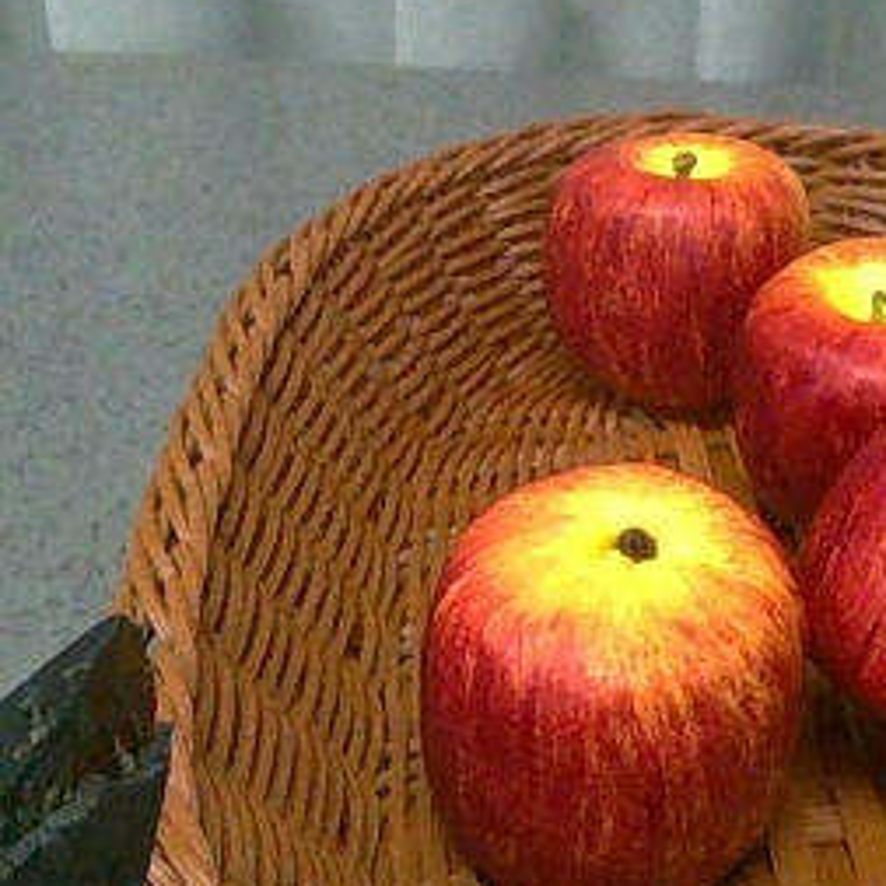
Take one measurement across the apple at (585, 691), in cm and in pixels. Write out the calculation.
Actual size ≈ 6.3 cm
Edges: (421, 691), (803, 691)
Size in the image = 803 − 421 = 382 px
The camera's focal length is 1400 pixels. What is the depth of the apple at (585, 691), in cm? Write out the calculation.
Depth = focal length × actual size ÷ size in the image = 1400 × 6.3 ÷ 382 = 23.1 cm
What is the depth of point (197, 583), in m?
0.232
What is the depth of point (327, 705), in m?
0.265
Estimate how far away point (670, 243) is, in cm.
33.9
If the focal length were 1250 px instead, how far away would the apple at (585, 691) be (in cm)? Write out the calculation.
Depth = focal length × actual size ÷ size in the image = 1250 × 6.3 ÷ 382 = 20.6 cm
